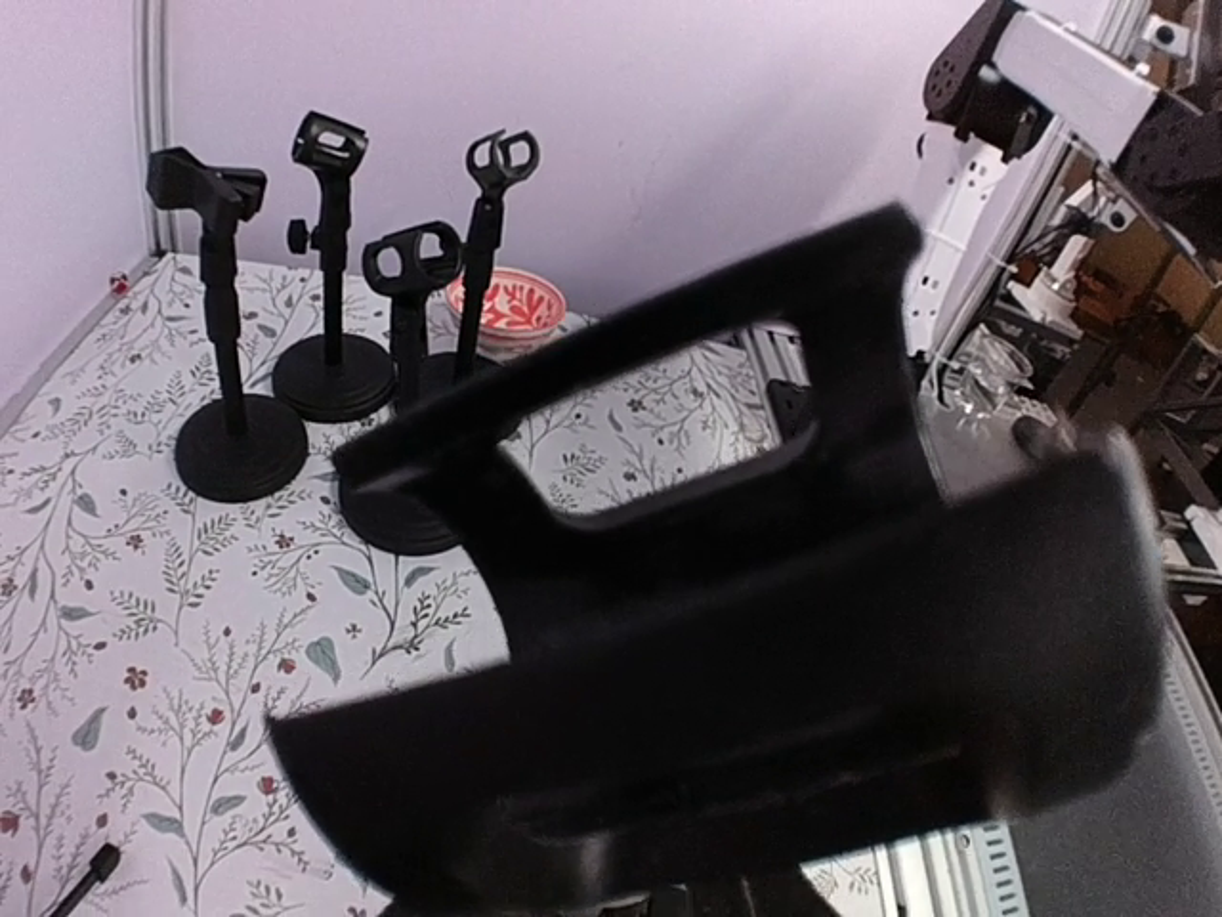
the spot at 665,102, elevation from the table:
9.7 inches
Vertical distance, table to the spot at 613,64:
10.7 inches
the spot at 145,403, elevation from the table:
0.0 inches
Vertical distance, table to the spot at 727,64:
12.0 inches
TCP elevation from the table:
10.6 inches
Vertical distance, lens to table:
14.5 inches
